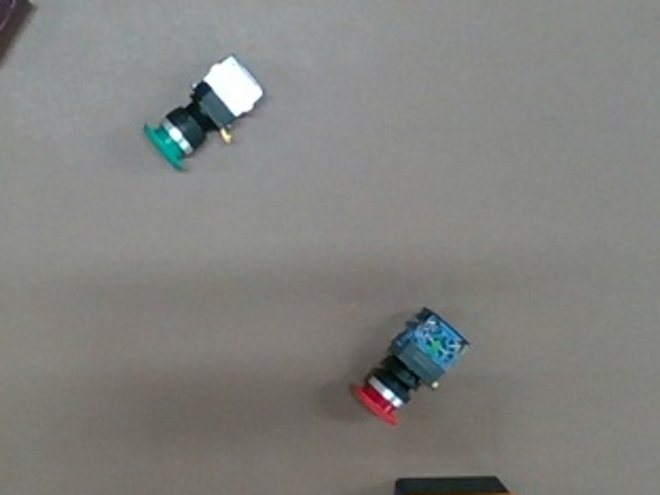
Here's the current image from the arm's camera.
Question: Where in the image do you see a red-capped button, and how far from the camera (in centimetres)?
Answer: <407, 364>, 56.1 centimeters

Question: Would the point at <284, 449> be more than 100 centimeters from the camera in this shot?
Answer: No

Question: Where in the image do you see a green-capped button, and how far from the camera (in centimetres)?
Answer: <199, 117>, 52.6 centimeters

